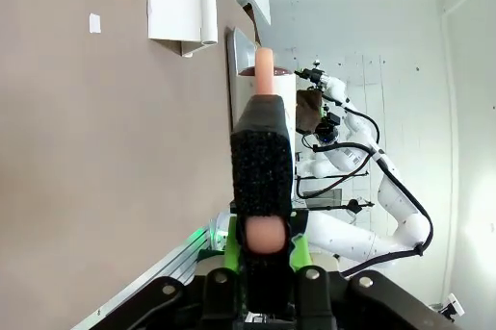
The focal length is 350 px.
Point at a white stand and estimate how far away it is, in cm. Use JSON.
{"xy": [182, 8], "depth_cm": 52.9}
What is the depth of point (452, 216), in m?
3.57
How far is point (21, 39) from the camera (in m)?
0.26
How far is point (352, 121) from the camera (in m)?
2.21
